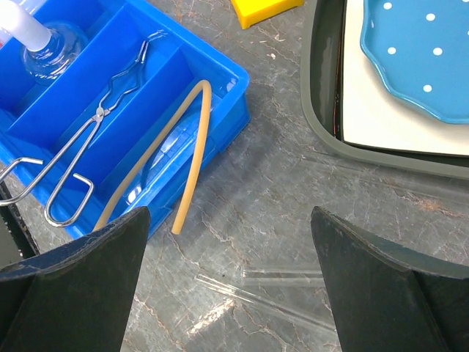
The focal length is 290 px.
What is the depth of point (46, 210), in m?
0.23
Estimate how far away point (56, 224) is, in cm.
22.6
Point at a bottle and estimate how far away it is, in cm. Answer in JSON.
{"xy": [53, 45], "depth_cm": 29.4}
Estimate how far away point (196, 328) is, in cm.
28.6
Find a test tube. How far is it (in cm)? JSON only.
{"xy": [281, 276], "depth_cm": 28.5}
